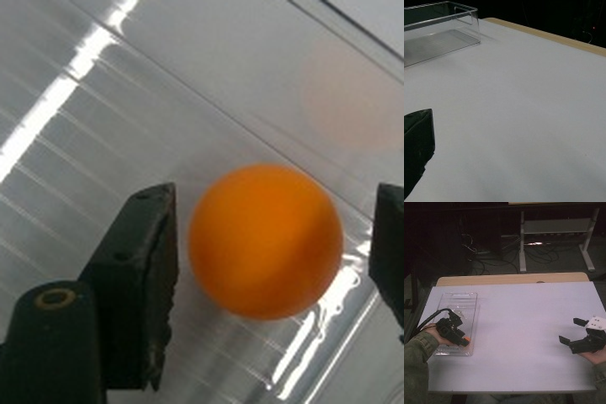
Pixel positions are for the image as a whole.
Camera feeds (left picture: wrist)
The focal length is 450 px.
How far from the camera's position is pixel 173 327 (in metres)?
0.138

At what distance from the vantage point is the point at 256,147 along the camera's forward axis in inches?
5.63

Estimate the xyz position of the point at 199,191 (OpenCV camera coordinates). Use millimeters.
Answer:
(0, -3, 140)

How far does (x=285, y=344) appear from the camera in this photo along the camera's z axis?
140mm

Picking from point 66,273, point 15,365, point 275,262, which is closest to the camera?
point 15,365

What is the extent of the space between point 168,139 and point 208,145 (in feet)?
0.041

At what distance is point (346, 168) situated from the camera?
5.67 inches

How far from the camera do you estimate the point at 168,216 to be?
0.296 feet

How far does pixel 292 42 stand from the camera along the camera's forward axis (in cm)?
14.5

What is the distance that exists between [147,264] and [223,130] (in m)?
0.078

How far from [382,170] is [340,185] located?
15 millimetres

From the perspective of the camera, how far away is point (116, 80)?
0.141 metres

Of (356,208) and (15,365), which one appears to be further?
(356,208)

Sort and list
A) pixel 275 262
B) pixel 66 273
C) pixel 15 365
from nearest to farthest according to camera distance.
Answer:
pixel 15 365 < pixel 275 262 < pixel 66 273

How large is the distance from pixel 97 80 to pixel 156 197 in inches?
2.46

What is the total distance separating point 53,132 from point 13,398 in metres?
0.102

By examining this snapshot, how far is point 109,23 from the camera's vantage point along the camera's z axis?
0.466 ft

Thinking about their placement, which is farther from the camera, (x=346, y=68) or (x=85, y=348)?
(x=346, y=68)

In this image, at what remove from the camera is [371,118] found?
0.145 m

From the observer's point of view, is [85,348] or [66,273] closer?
[85,348]

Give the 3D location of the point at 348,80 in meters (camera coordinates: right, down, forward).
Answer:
(0.048, -0.040, 0.145)

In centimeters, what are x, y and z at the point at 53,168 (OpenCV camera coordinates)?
(-4.4, -1.0, 13.9)

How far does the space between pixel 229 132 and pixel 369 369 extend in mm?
88
